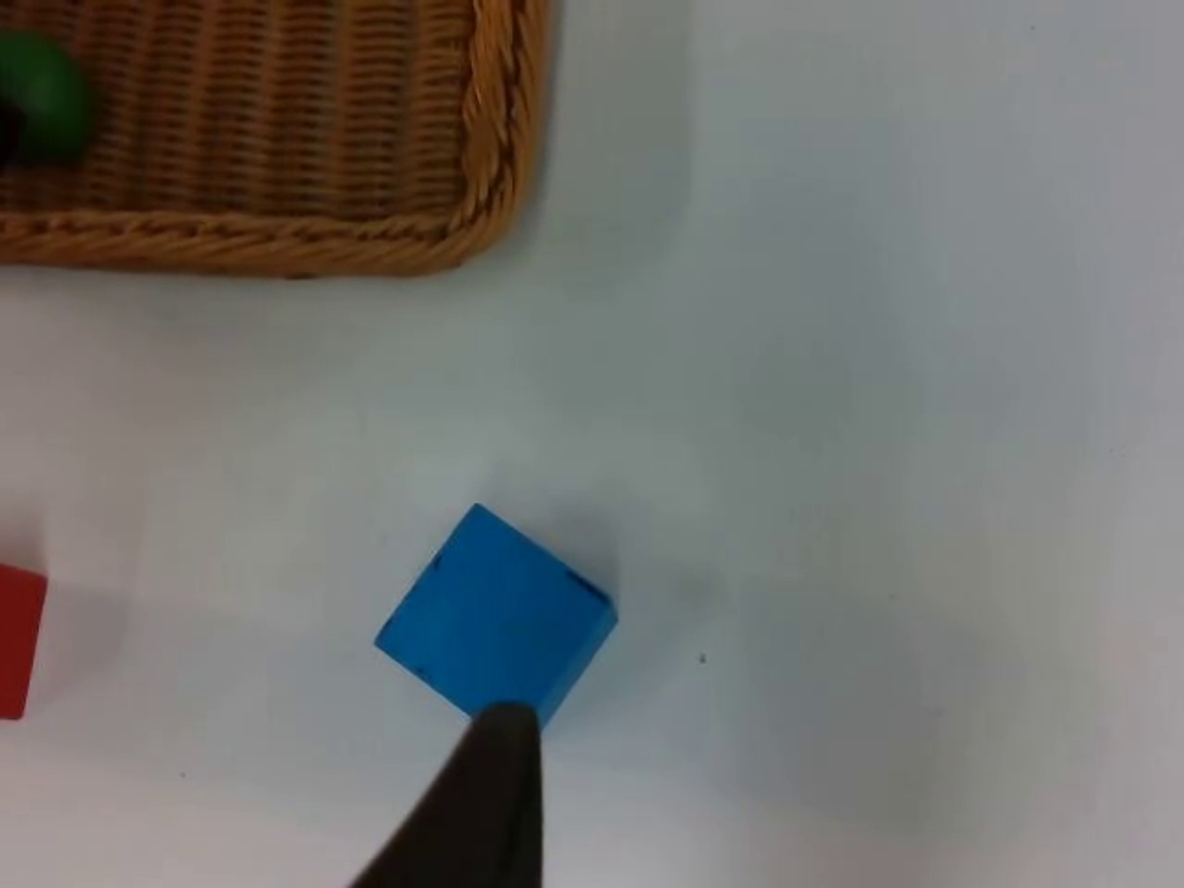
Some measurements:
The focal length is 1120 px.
Input: Suppose the photo is turned upside down. Does the green ball end up nearer the bottom than the blue block @ (500, 624)?
Output: Yes.
Input: If I exchange the positions of the blue block @ (500, 624) and the green ball, which way does the green ball travel in this photo, right or left?
Output: Right.
Input: If the arms must not cross, with one working from the image's left and the other from its right, which object goes to the left arm, the green ball or the blue block @ (500, 624)?
Output: The green ball.
